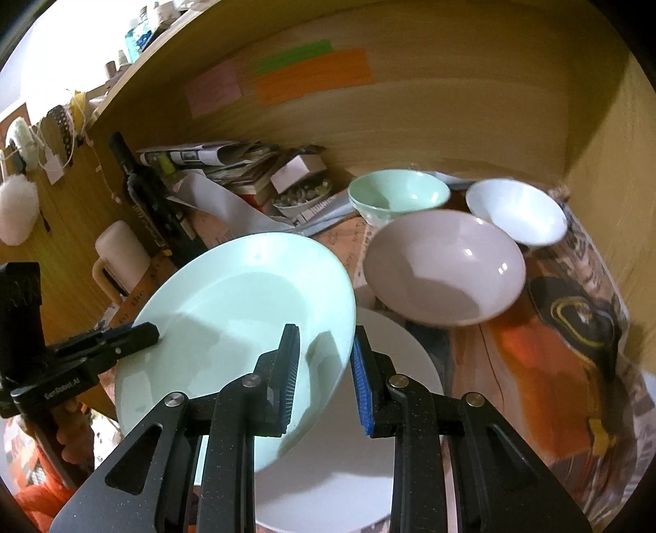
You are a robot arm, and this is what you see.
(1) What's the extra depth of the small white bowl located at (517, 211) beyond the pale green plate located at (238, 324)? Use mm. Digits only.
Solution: 118
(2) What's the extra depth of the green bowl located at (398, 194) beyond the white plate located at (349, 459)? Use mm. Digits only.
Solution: 238
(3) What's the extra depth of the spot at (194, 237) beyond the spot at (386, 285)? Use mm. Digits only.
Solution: 177
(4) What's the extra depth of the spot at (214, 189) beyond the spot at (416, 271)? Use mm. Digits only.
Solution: 107
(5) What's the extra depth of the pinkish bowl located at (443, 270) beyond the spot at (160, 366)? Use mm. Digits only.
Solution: 116
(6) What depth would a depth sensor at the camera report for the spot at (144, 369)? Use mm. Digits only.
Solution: 153
